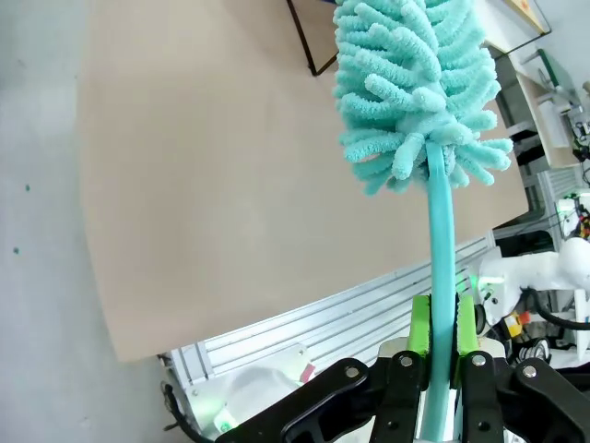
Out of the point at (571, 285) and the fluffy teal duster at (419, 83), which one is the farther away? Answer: the point at (571, 285)
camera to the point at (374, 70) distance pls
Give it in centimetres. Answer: 12.9 cm
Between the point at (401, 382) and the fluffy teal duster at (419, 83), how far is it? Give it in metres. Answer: 0.120 m
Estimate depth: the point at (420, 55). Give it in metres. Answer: 0.123 m
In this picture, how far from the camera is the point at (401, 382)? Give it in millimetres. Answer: 94 mm
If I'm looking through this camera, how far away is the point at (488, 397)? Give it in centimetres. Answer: 7.8 cm
